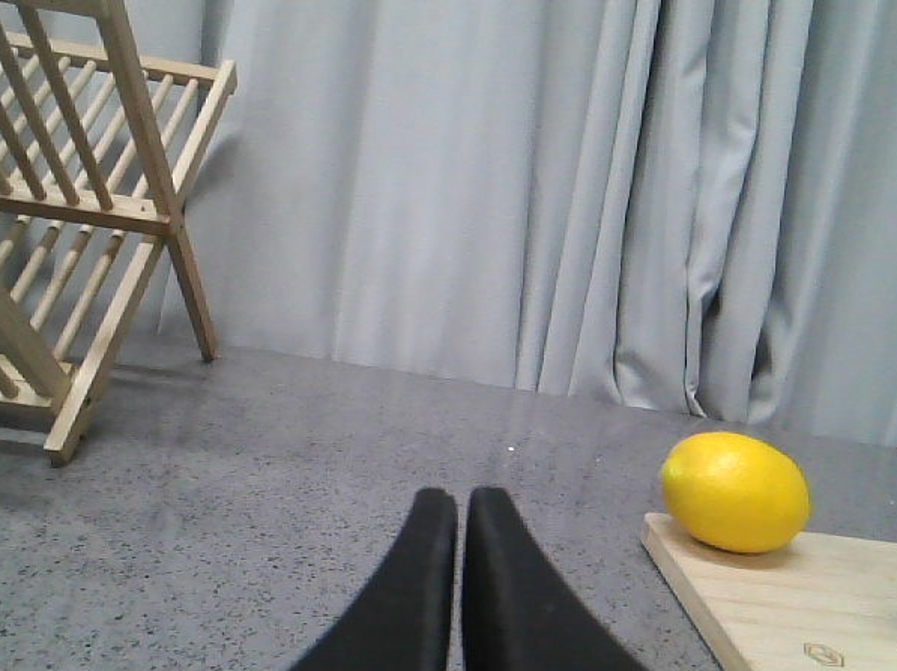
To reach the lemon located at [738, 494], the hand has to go right.
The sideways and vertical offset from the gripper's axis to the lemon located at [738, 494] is 15 cm right and 15 cm down.
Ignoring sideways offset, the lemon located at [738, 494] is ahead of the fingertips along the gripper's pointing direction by 24 cm.
